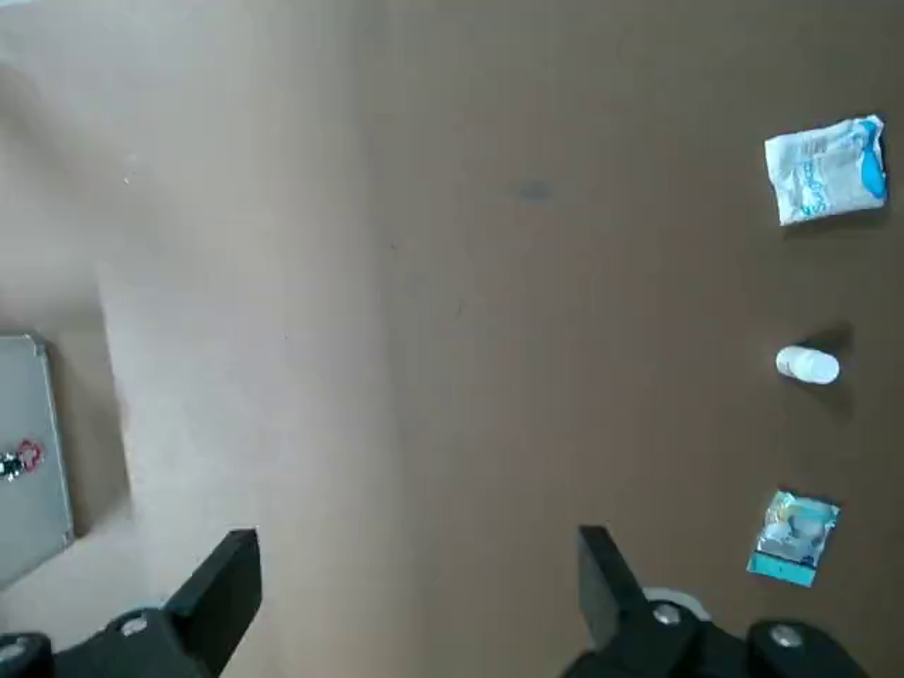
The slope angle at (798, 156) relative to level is 8°.
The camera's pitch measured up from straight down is 7°.
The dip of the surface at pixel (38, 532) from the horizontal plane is 88°.
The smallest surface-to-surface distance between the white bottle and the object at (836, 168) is 12.6 cm.
